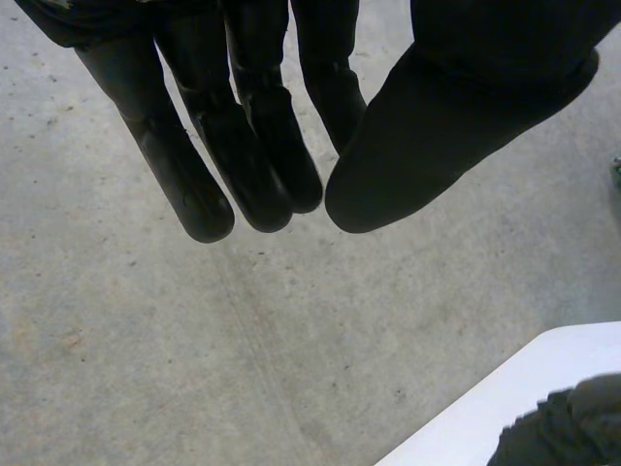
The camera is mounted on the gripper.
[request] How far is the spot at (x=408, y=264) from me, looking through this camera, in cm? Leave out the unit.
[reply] 82.3
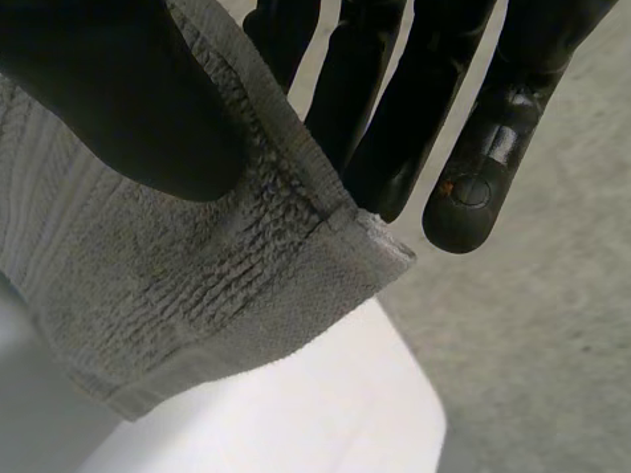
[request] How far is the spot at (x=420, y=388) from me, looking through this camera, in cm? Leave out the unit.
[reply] 72.9
